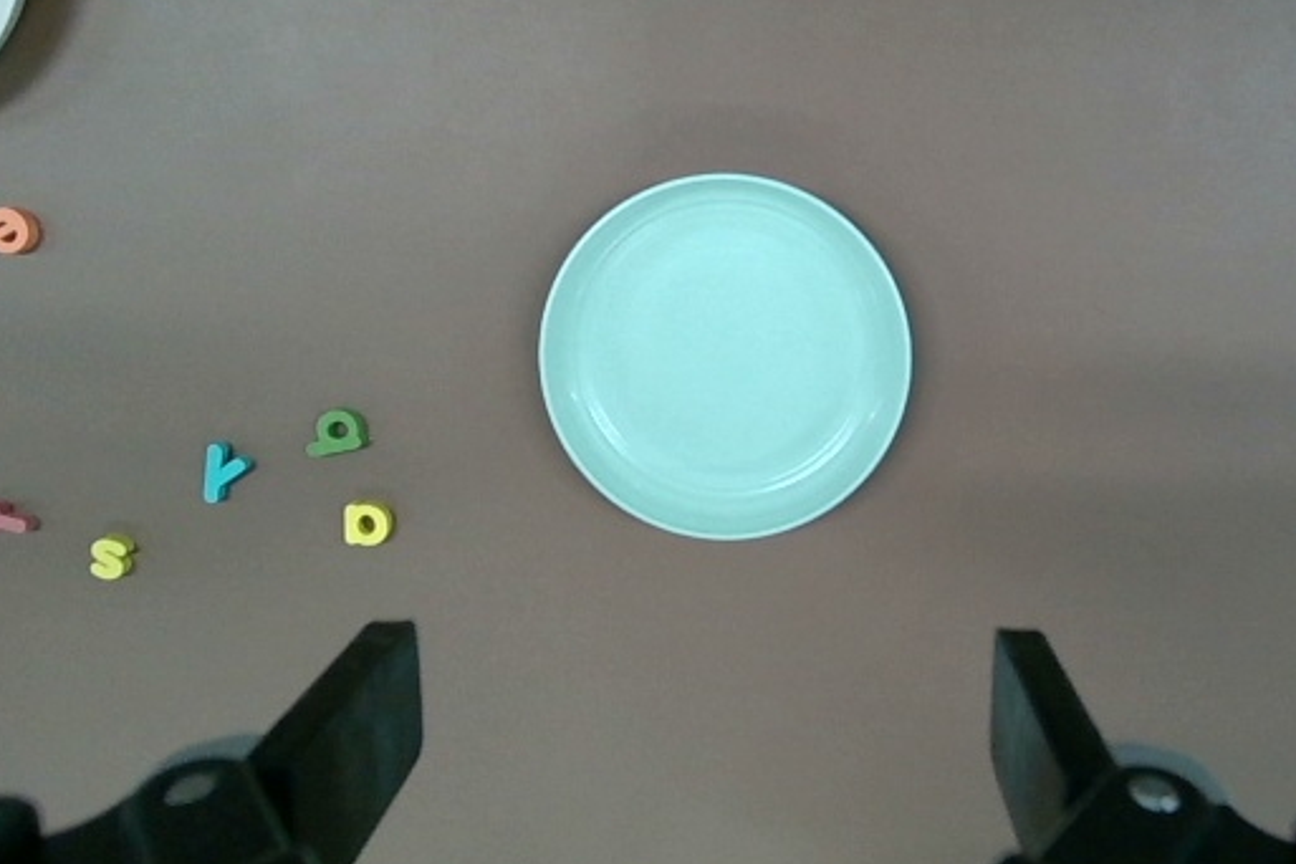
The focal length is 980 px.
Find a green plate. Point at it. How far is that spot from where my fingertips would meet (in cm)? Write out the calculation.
Where the fingertips would meet: at (715, 650), depth ~ 16.4 cm
Green plate: at (726, 357), depth ~ 54.1 cm
Ahead = object depth - fingertip depth = 54.1 - 16.4 = 37.7 cm
Right of the fingertips ~ -1.8 cm
Down from the fingertips ~ -2.5 cm
Straight-line distance = sqrt(ahead**2 + right**2 + down**2) = sqrt(37.7**2 + (-1.8)**2 + (-2.5)**2) = 37.8 cm
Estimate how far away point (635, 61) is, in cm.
52.6
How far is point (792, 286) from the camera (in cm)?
53.3
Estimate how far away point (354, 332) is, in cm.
54.9
